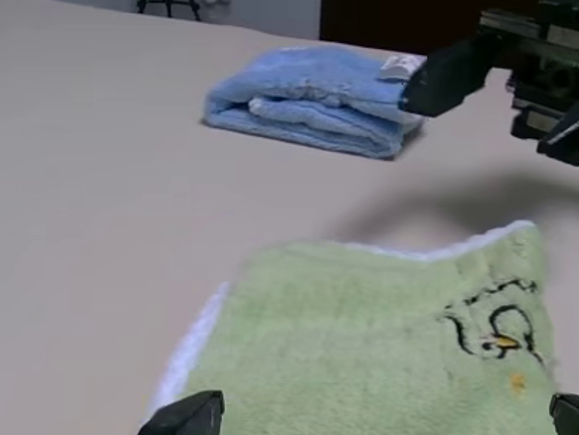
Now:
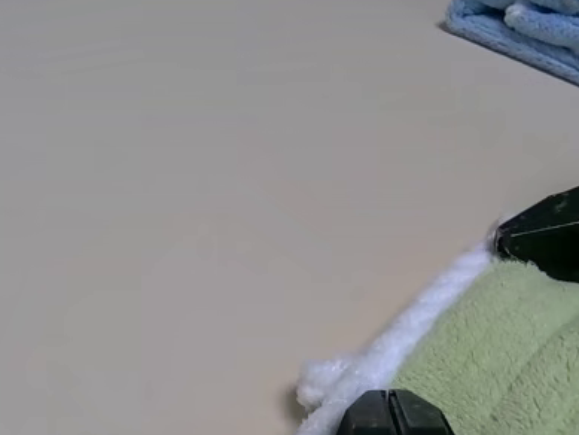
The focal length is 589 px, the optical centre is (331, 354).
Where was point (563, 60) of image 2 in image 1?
[302, 132]
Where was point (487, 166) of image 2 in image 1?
[263, 236]
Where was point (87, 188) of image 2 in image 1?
out of view
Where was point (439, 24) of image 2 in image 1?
[201, 121]
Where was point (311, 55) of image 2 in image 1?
[103, 179]
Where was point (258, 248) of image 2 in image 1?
[109, 352]
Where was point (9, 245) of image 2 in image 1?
out of view
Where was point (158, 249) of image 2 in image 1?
[35, 377]
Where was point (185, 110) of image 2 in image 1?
[14, 259]
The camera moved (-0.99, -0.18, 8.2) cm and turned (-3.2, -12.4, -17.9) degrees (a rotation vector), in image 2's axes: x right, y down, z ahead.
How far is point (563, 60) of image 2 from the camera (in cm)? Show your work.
In image 1: (302, 132)
Lens distortion: small
Corrected for the turn = (302, 132) rotated by (3.2, 12.4, 17.9) degrees = (508, 110)
Shift in x = 508 − 563 = -55 px
Pixels from centre = 508 − 331 = 177 px
Depth = (focal length × move right − pixels from centre × move ahead) ÷ shift = (589 × (-0.99) − 177 × 8.2) ÷ (-55) = (-583.11 − 1451.4) ÷ (-55) = -2034.51 ÷ (-55) = 37.0 cm
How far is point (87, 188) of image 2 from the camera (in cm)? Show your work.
In image 1: out of view, so can't triangulate
Depth ≈ 20.6 cm
